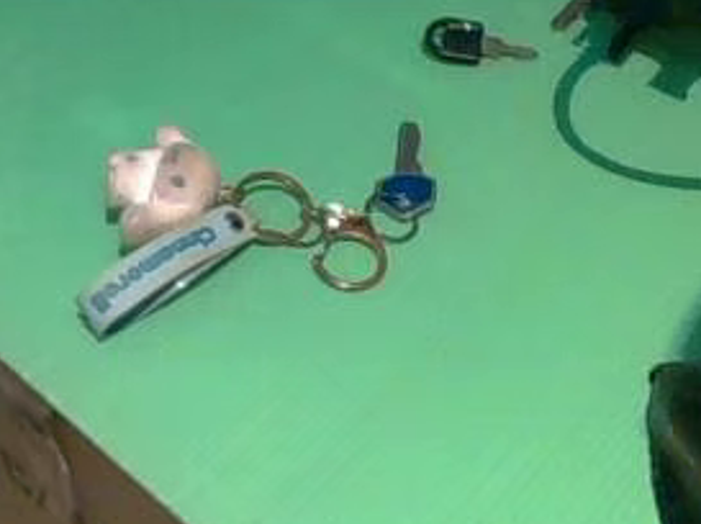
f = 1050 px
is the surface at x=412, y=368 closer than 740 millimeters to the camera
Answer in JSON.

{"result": true}

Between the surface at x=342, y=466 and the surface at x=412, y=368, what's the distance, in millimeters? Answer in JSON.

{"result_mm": 40}

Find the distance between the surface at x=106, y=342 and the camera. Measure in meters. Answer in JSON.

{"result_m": 0.305}

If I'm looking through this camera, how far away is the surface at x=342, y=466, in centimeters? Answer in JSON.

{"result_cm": 28.8}

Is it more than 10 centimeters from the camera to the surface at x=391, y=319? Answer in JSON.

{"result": true}

